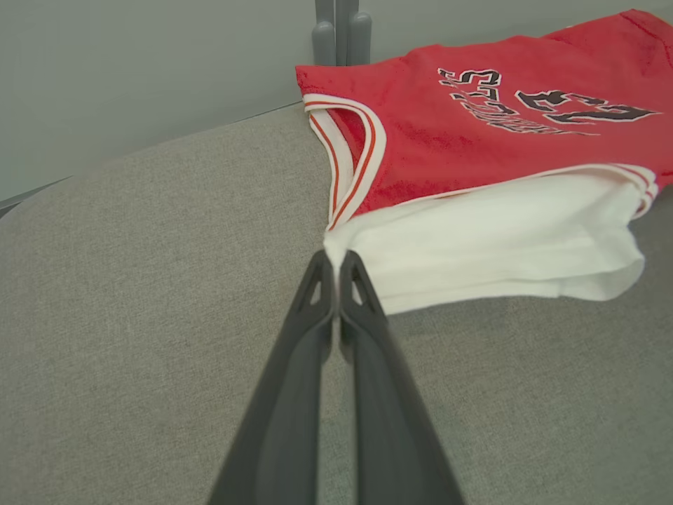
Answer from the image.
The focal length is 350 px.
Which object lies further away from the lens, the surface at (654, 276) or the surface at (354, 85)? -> The more distant is the surface at (354, 85).
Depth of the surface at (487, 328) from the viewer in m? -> I'd estimate 0.262 m.
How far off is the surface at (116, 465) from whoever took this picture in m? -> 0.235 m, roughly.
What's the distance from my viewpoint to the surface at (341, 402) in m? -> Looks like 0.244 m.
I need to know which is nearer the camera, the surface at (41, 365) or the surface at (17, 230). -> The surface at (41, 365).
